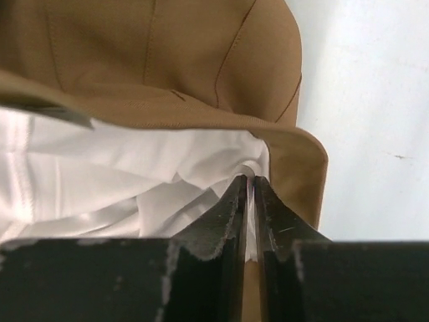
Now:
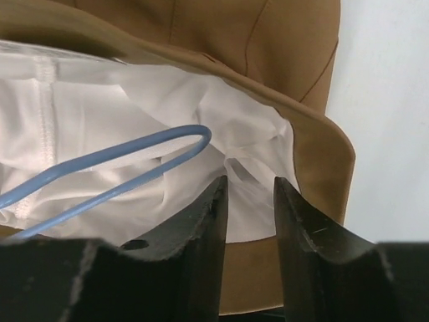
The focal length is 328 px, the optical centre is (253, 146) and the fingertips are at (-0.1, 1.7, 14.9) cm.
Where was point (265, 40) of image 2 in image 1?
[233, 76]
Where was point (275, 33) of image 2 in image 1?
[242, 69]
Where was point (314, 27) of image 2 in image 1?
[278, 62]
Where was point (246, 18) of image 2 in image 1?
[214, 58]
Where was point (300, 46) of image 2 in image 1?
[266, 81]
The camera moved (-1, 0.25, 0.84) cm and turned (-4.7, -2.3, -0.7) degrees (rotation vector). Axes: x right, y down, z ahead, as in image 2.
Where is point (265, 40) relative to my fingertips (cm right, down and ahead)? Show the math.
Match in image 1: (233, 76)
Lens distortion: small
Corrected for the turn = (233, 76) rotated by (4.7, 2.3, 0.7) degrees = (247, 47)
Disparity in x = 247 - 265 = -18 px
Pixels from centre = 247 - 253 = -6 px
Depth = (focal length × move right - pixels from centre × move ahead) / disparity = (328 × (-1) - (-6) × 0.84) / (-18) = (-328 - (-5.04)) / (-18) = -322.96 / (-18) = 17.9 cm
Right of the camera = (x - centre x) × depth / focal length = (265 - 253) × 17.9 / 328 = 0.7 cm
Down from the camera = (y - centre y) × depth / focal length = (40 - 146) × 17.9 / 328 = -5.8 cm
From the fingertips = (right, down, depth) - fingertips = (0.7, -5.8, 17.9) - (-0.1, 1.7, 14.9) = (0.8, -7.5, 3.0) cm
Between the fingers? no
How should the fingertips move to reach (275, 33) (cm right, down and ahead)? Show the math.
Match in image 1: (242, 69)
Lens distortion: small
Corrected for the turn = (242, 69) rotated by (4.7, 2.3, 0.7) degrees = (256, 40)
Disparity in x = 256 - 275 = -19 px
Pixels from centre = 256 - 253 = 3 px
Depth = (focal length × move right - pixels from centre × move ahead) / disparity = (328 × (-1) - 3 × 0.84) / (-19) = (-328 - 2.52) / (-19) = -330.52 / (-19) = 17.4 cm
Right of the camera = (x - centre x) × depth / focal length = (275 - 253) × 17.4 / 328 = 1.2 cm
Down from the camera = (y - centre y) × depth / focal length = (33 - 146) × 17.4 / 328 = -6.0 cm
From the fingertips = (right, down, depth) - fingertips = (1.2, -6.0, 17.4) - (-0.1, 1.7, 14.9) = (1.3, -7.7, 2.5) cm
Between the fingers? no
